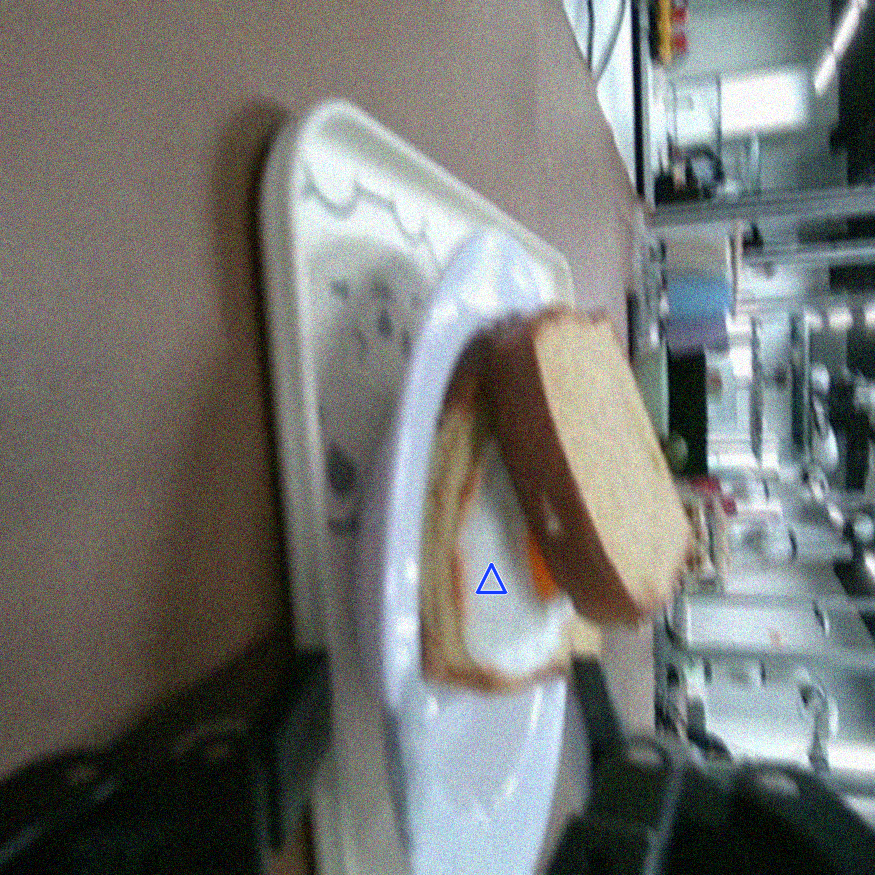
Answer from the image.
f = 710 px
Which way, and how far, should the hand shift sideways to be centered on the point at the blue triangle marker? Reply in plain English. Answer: For the point at the blue triangle marker: 1.0 cm to the right.
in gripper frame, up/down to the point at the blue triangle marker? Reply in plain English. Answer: 1.6 cm up in the wrist view.
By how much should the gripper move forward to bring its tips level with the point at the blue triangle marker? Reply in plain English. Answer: Roughly 5.7 cm ahead of the tips.
